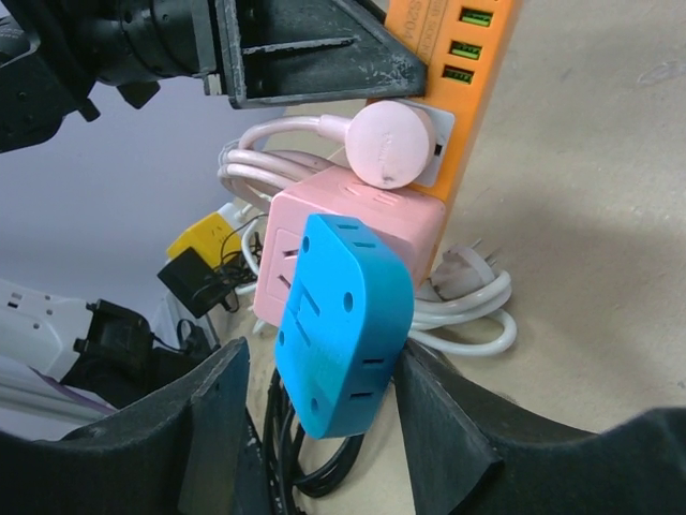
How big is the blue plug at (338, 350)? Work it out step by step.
Physical size ≈ 6.5 cm
Edges: (316, 437), (369, 229)
Size in pixels = √((369 − 316)² + (437 − 229)²) = 215 px
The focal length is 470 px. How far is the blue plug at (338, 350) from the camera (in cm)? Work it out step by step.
Depth = focal length × physical size / size in pixels = 470 × 6.5 / 215 = 14.2 cm
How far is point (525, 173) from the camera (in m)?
0.304
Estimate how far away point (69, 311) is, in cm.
44.1
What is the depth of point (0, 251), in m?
0.659
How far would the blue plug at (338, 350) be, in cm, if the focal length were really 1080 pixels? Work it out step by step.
Depth = focal length × physical size / size in pixels = 1080 × 6.5 / 215 = 32.7 cm
